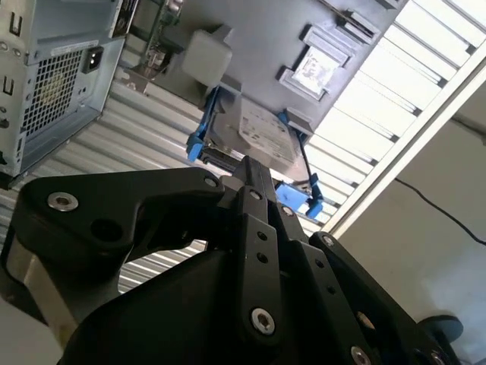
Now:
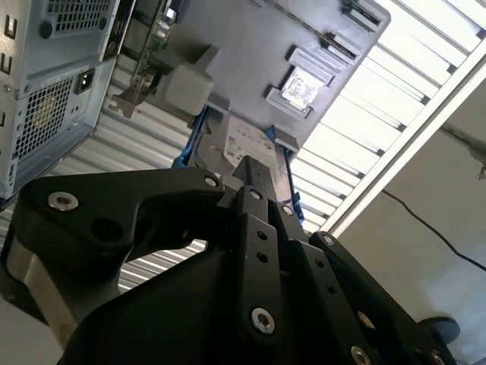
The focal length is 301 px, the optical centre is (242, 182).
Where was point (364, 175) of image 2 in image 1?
[377, 162]
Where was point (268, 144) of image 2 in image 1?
[281, 127]
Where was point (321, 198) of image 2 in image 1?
[333, 187]
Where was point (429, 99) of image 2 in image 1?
[446, 81]
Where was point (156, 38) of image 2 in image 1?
[168, 11]
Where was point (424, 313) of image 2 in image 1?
[425, 312]
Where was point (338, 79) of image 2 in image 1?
[353, 60]
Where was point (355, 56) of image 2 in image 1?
[372, 34]
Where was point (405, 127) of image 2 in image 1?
[420, 111]
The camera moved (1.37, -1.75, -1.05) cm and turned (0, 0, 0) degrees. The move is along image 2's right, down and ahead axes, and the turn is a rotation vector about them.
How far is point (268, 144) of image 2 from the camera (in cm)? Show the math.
Match in image 1: (281, 127)
Lens distortion: small
Without the rotation = (281, 127) rotated by (0, 0, 0) degrees = (281, 127)
Shift in y = 127 - 144 = -17 px
Pixels from centre = 127 - 182 = -55 px
Depth = (focal length · move down - pixels from centre · move ahead) / shift = (301 · (-1.75) - (-55) · (-1.05)) / (-17) = (-526.75 - 57.75) / (-17) = -584.5 / (-17) = 34.4 cm
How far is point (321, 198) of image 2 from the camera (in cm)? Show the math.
Match in image 1: (333, 187)
Lens distortion: small
Without the rotation = (333, 187) rotated by (0, 0, 0) degrees = (333, 187)
Shift in x = 333 - 321 = 12 px
Pixels from centre = 333 - 242 = 91 px
Depth = (focal length · move right - pixels from centre · move ahead) / shift = (301 · 1.37 - 91 · (-1.05)) / 12 = (412.37 - (-95.55)) / 12 = 507.92 / 12 = 42.3 cm
